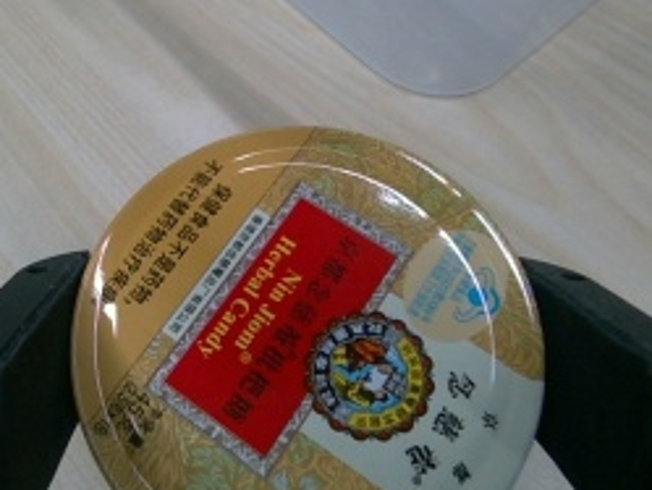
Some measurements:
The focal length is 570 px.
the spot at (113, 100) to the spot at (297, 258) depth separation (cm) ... 9.8
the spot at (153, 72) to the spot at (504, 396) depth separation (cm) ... 10.7
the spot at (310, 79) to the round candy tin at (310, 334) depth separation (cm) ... 11.4
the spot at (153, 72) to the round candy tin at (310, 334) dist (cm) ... 13.9
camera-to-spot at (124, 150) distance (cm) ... 16.9
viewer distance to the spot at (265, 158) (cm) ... 8.2
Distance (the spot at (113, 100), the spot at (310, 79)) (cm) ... 6.4
